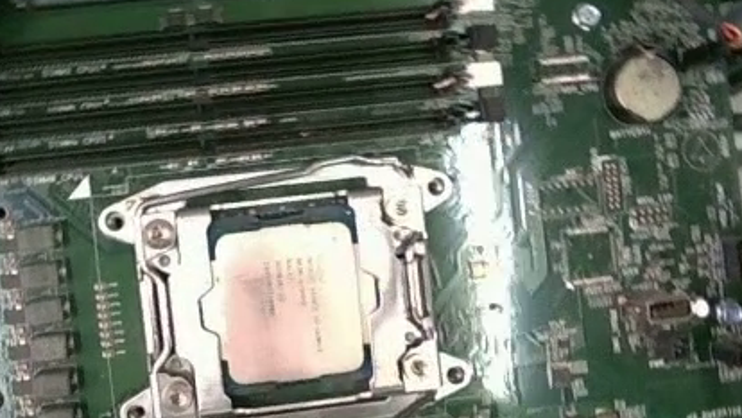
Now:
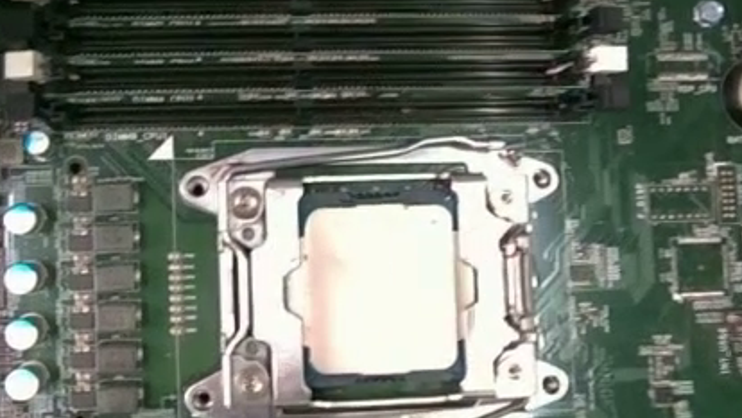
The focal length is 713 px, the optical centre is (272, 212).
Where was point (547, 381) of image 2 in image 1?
[452, 372]
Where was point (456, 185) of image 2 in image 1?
[352, 201]
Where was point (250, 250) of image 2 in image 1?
[167, 276]
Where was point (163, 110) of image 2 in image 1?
[77, 153]
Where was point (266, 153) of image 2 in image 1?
[176, 185]
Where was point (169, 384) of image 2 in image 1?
[104, 403]
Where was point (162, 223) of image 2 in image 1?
[85, 257]
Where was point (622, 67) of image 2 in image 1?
[497, 81]
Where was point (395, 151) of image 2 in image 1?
[295, 173]
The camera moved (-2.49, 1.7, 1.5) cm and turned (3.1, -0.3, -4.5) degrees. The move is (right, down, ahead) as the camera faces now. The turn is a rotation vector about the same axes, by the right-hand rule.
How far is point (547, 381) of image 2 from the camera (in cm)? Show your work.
In image 1: (452, 372)
Lens distortion: small
Corrected for the turn = (452, 372) rotated by (-3.1, 0.3, 4.5) degrees = (444, 427)
Shift in x = 444 - 547 = -103 px
Pixels from centre = 444 - 272 = 172 px
Depth = (focal length × move right - pixels from centre × move ahead) / shift = (713 × (-2.49) - 172 × 1.5) / (-103) = (-1775.37 - 258) / (-103) = -2033.37 / (-103) = 19.7 cm
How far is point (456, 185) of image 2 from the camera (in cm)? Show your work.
In image 1: (352, 201)
Lens distortion: small
Corrected for the turn = (352, 201) rotated by (-3.1, 0.3, 4.5) degrees = (355, 246)
Shift in x = 355 - 456 = -101 px
Pixels from centre = 355 - 272 = 83 px
Depth = (focal length × move right - pixels from centre × move ahead) / shift = (713 × (-2.49) - 83 × 1.5) / (-101) = (-1775.37 - 124.5) / (-101) = -1899.87 / (-101) = 18.8 cm
